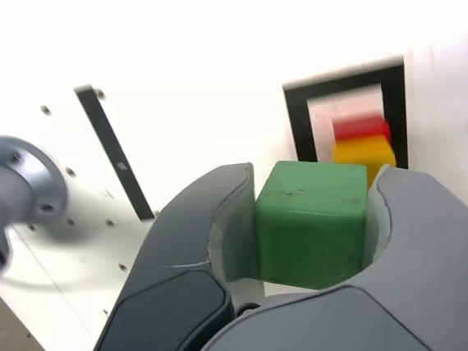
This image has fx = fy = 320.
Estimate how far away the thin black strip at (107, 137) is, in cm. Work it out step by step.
True size ≈ 14.8 cm
Edge pixels: (82, 86), (148, 218)
Size in the image = √((148 - 82)² + (218 - 86)²) = 148 px
Distance = focal length × true size / size in the image = 320 × 14.8 / 148 = 32.0 cm
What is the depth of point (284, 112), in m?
0.28
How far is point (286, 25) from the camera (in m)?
0.25
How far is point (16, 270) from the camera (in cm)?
43.4
